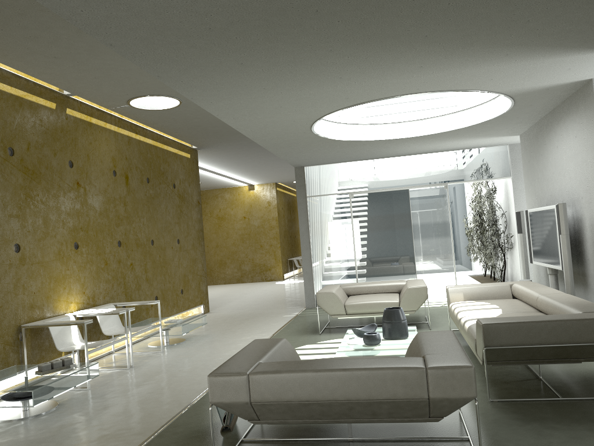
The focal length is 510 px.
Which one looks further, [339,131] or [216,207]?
[216,207]

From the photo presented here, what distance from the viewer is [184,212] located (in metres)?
9.61

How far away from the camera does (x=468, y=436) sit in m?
3.15

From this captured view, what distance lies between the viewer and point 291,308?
9.90 m

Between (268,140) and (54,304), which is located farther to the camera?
(268,140)

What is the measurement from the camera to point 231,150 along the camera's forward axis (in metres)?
10.9

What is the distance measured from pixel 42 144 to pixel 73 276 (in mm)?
1574

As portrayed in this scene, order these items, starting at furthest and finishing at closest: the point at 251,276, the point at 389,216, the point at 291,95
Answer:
the point at 251,276
the point at 389,216
the point at 291,95

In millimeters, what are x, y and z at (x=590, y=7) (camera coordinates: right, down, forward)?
(1985, -1452, 3476)

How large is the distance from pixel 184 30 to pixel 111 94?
354 cm

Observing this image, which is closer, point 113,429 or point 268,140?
point 113,429

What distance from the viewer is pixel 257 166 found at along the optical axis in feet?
43.9

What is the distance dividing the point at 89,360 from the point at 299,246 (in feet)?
47.7

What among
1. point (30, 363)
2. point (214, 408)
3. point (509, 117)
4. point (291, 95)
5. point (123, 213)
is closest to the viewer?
point (214, 408)

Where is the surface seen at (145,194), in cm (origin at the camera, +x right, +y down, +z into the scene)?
(-239, -45, 815)

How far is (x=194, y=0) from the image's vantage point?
2.93 meters

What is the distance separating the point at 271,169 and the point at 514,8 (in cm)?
1105

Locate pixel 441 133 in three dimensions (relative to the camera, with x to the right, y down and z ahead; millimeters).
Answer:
(2128, -1323, 7593)

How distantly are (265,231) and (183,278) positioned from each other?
321 inches

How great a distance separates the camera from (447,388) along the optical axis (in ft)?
8.83

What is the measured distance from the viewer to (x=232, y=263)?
57.5ft

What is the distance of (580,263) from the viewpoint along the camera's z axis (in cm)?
607

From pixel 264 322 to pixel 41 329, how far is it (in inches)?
145
